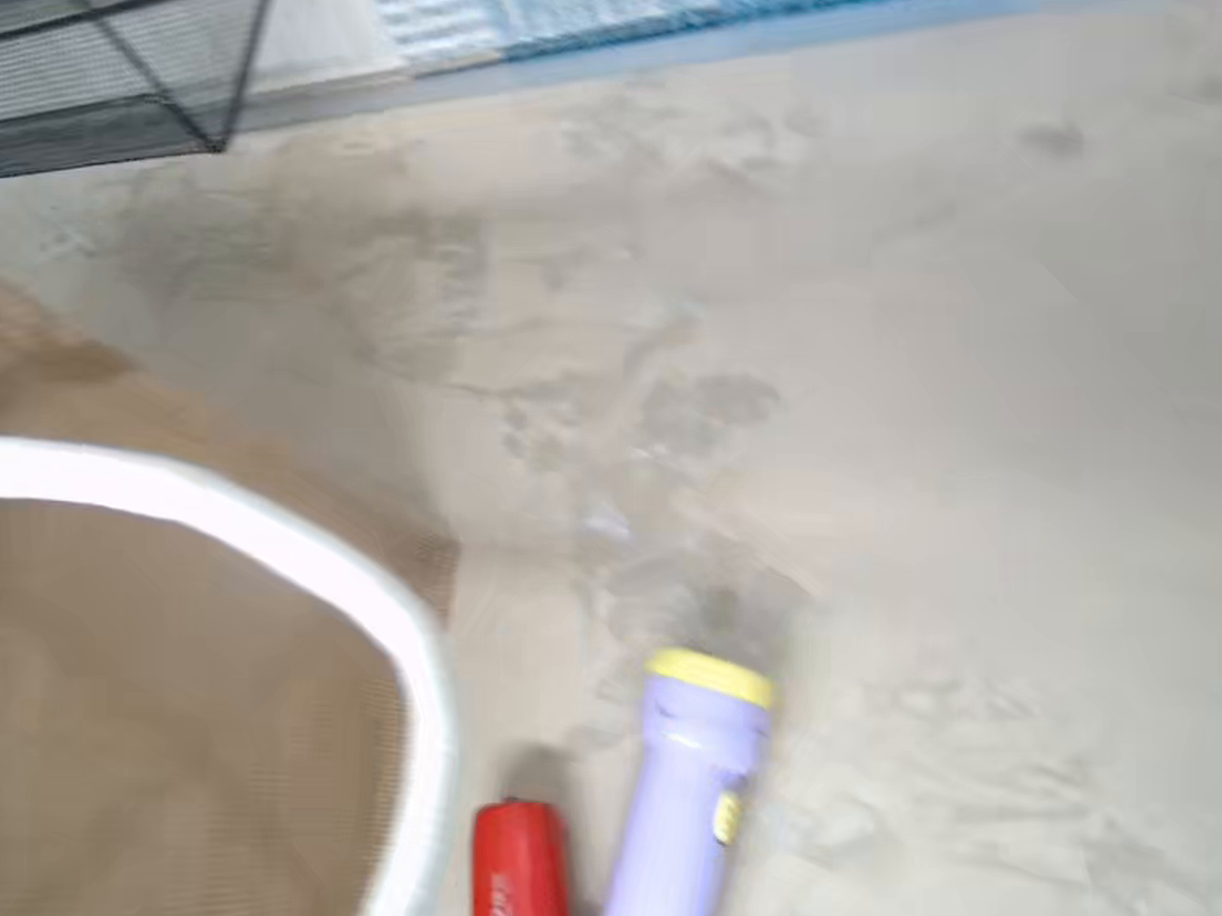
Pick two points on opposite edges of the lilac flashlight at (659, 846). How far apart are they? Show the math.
Physical span ≈ 3.5 cm
Endpoints: (622, 837), (725, 862)
Apparent span = √((725 − 622)² + (862 − 837)²) = 106 px
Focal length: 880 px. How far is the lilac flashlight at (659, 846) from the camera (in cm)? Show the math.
Depth = focal length × physical span / apparent span = 880 × 3.5 / 106 = 29.1 cm
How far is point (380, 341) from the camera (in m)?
0.480
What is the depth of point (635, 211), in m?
0.442
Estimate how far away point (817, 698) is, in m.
0.330
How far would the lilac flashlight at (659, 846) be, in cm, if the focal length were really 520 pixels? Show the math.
Depth = focal length × physical span / apparent span = 520 × 3.5 / 106 = 17.2 cm
